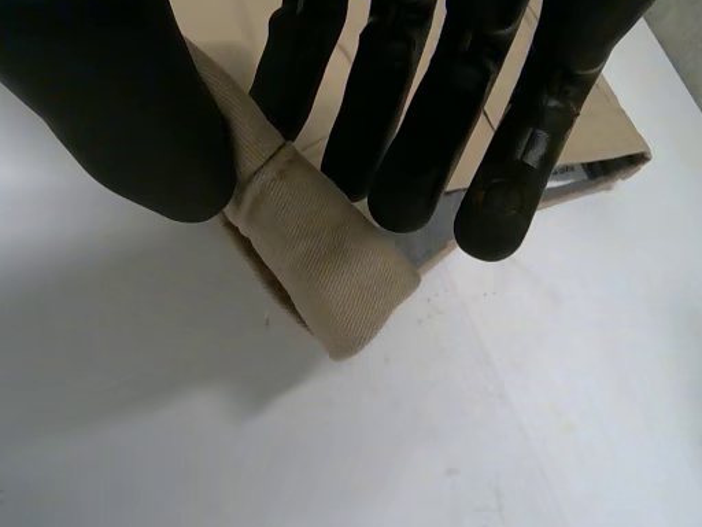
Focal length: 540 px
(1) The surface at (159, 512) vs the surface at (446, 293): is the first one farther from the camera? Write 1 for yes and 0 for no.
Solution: 0
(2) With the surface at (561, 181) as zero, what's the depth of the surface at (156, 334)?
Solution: Estimated -7.2 inches.
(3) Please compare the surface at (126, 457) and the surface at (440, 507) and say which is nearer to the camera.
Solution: The surface at (126, 457) is closer to the camera.
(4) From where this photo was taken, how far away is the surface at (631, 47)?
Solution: It's 22.0 inches away.
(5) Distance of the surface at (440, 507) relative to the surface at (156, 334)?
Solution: 4.6 inches or so.
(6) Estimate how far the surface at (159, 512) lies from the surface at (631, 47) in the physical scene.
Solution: About 24.0 inches.
